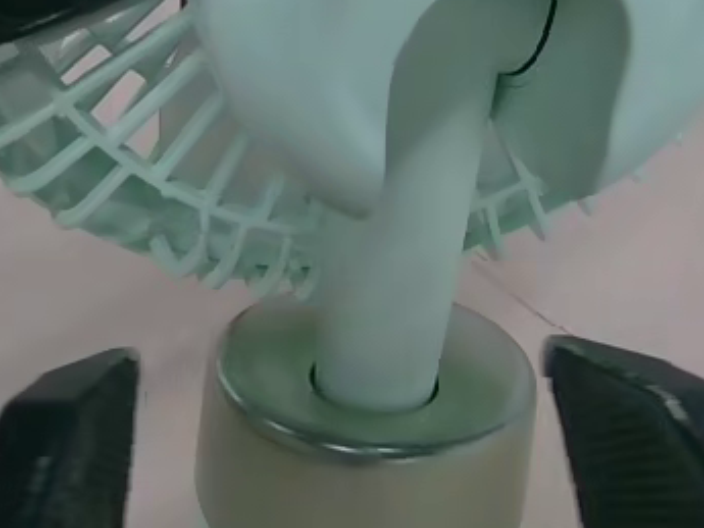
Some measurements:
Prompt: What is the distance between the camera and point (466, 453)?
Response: 12.6 cm

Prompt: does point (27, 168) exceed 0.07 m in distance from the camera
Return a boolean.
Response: true

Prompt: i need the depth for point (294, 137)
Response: 7.5 cm

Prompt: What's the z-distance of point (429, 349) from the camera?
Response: 12.6 cm

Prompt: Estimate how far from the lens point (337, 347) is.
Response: 12.5 cm

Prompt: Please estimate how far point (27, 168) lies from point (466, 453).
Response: 7.7 cm

